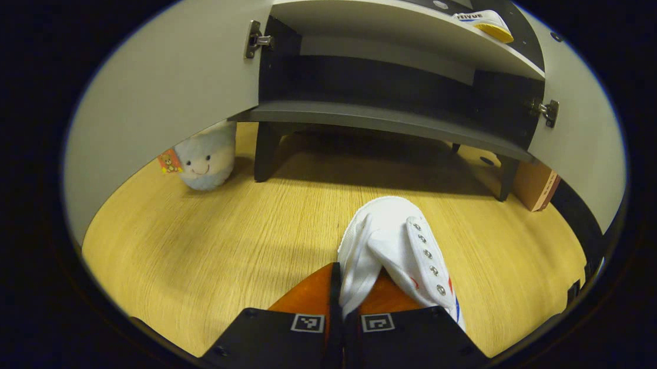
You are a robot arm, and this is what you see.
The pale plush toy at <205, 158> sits 22.7 centimetres from the camera.
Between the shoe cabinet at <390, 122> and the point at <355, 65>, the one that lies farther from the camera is the point at <355, 65>.
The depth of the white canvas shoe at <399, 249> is 10.8 centimetres.
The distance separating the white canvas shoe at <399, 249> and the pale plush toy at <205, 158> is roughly 26.7 centimetres.
